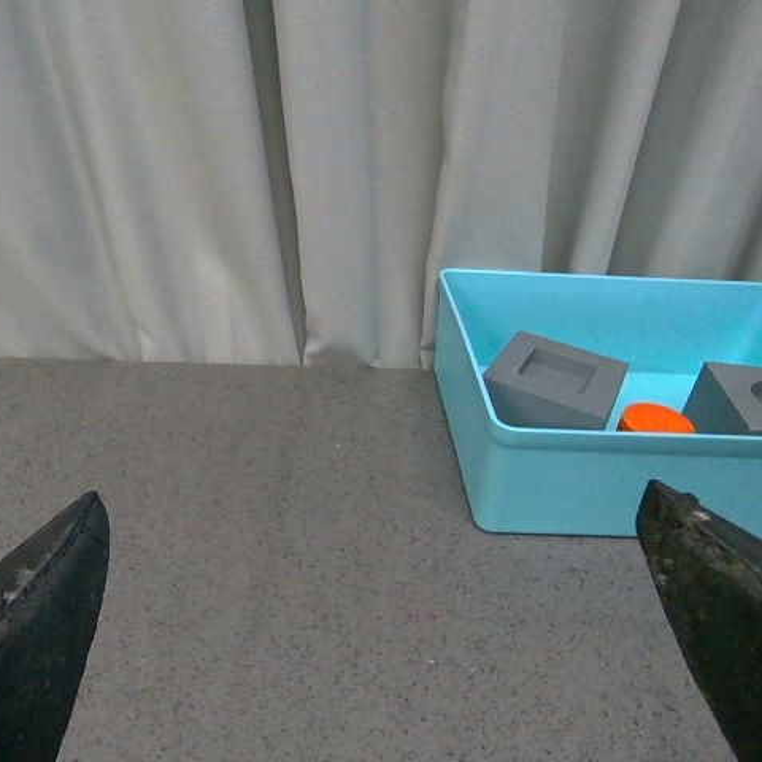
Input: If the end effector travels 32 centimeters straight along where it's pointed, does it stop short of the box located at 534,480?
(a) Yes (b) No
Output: b
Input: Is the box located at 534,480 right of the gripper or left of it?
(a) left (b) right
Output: b
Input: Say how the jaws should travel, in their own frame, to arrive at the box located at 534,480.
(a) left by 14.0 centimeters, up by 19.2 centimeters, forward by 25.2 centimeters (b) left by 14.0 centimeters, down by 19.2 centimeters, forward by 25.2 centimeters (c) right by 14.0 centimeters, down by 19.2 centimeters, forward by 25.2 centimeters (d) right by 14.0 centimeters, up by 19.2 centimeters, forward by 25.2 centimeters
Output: c
